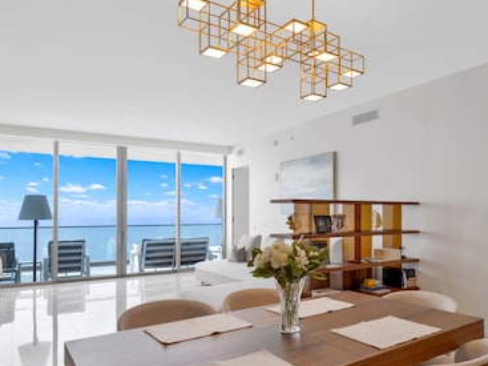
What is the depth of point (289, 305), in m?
1.89
